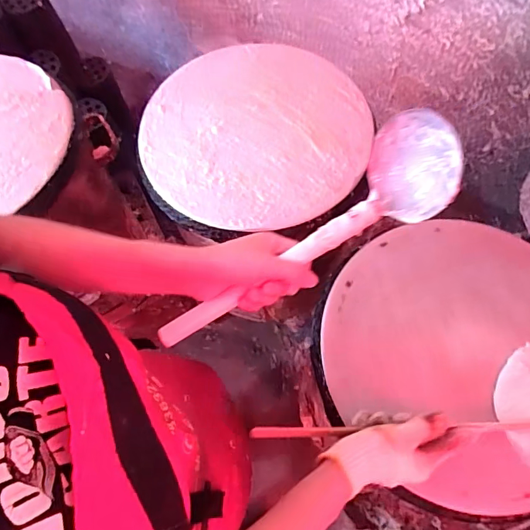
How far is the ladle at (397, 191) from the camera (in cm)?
40.7
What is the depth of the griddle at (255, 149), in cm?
70.7
